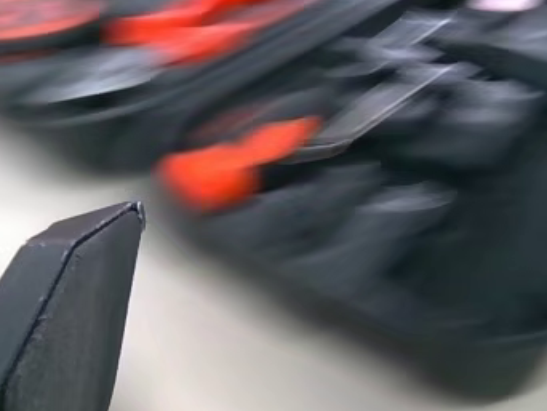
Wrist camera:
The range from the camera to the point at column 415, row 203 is 190 millimeters.
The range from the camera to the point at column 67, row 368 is 73 millimeters.
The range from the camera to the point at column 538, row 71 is 254 millimeters.
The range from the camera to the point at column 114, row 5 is 282 millimeters.
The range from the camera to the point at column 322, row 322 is 167 millimeters.
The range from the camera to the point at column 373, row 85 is 238 millimeters.
